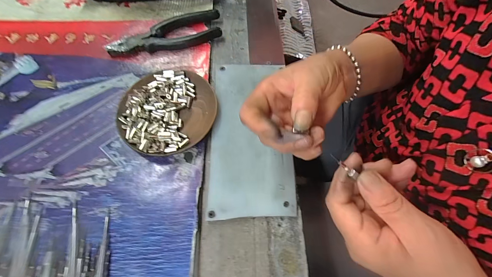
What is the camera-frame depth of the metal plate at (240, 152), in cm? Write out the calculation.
Opposite edges: (251, 64), (250, 216)
True size across the line of sight ≈ 18.3 cm
Apparent size = √((251 - 250)² + (216 - 64)²) = 152 px
Focal length ≈ 230 px
Distance = focal length × true size / apparent size = 230 × 18.3 / 152 = 27.7 cm
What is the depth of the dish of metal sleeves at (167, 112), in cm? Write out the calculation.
Opposite edges: (117, 112), (217, 112)
True size across the line of sight ≈ 12.3 cm
Apparent size = 217 - 117 = 100 px
Distance = focal length × true size / apparent size = 230 × 12.3 / 100 = 28.3 cm
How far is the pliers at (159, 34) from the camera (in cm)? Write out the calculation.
Opposite edges: (104, 47), (218, 18)
True size across the line of sight ≈ 17.1 cm
Apparent size = √((218 - 104)² + (47 - 18)²) = 118 px
Distance = focal length × true size / apparent size = 230 × 17.1 / 118 = 33.3 cm
